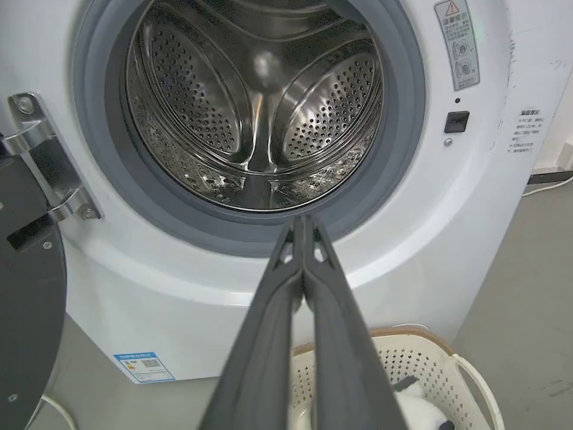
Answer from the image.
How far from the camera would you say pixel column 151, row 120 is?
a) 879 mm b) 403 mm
b
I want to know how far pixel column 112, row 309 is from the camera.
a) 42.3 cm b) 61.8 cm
a
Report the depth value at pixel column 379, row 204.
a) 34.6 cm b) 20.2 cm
a
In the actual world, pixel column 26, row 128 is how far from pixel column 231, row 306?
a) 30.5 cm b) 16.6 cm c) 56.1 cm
a
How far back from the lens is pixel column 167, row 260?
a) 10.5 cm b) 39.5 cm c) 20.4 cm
b
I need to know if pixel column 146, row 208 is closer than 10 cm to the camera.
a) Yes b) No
b
